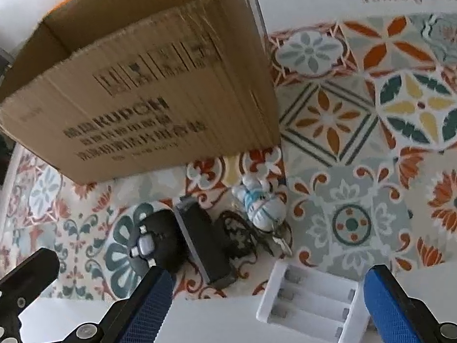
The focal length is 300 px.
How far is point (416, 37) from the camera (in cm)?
28.7
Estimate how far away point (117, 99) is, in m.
0.182
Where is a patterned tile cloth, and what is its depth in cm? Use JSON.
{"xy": [435, 139], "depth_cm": 23.3}
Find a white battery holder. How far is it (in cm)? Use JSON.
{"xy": [308, 301], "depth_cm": 19.9}
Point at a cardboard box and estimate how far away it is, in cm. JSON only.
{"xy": [145, 73], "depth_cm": 16.5}
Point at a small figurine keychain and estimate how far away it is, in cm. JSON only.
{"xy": [264, 210], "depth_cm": 20.6}
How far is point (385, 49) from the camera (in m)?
0.287
